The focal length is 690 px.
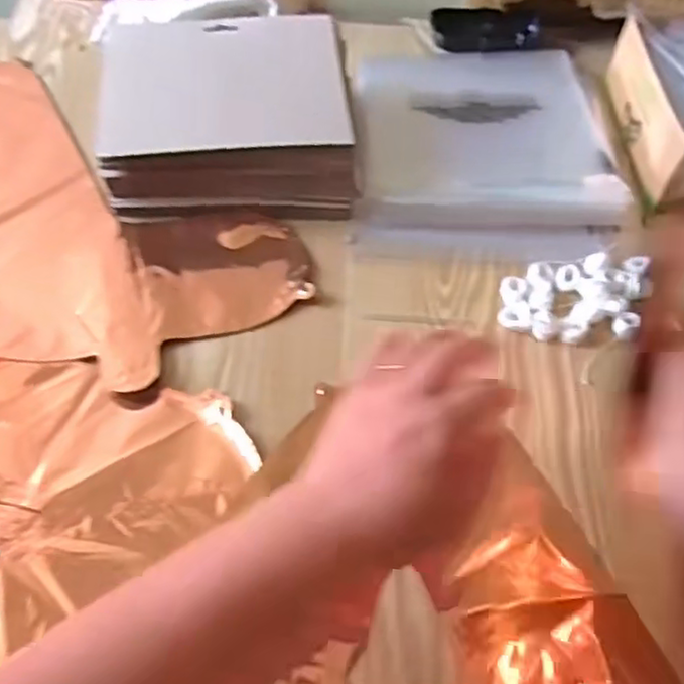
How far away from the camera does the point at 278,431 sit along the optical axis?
1.514 feet

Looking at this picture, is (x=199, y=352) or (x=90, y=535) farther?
(x=199, y=352)

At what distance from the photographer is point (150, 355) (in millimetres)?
486

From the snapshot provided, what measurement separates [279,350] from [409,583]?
187 mm

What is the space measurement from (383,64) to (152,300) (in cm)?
36.3

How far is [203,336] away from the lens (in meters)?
0.502

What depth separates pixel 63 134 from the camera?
0.633 metres

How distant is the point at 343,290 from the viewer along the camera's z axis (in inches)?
20.85

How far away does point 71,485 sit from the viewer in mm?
437

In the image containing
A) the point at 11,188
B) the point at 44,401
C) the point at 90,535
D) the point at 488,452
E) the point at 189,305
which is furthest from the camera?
the point at 11,188

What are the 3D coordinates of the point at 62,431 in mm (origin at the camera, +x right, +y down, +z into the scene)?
(-187, 60, 457)

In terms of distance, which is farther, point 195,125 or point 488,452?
point 195,125

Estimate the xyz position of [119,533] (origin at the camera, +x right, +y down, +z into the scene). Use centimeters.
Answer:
(-13.7, 11.8, 42.1)

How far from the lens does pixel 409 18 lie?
0.742m

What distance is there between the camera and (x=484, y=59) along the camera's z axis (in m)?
0.714

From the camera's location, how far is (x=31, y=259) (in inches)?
21.10

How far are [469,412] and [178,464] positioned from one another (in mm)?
202

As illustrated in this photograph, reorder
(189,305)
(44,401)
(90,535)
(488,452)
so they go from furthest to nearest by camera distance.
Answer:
(189,305) → (44,401) → (90,535) → (488,452)

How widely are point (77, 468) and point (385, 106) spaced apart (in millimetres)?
428

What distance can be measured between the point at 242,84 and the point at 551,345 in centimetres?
32.3

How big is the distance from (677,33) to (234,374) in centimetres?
50.8

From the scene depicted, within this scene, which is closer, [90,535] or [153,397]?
[90,535]

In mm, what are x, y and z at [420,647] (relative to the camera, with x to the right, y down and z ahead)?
(44, 170, 385)
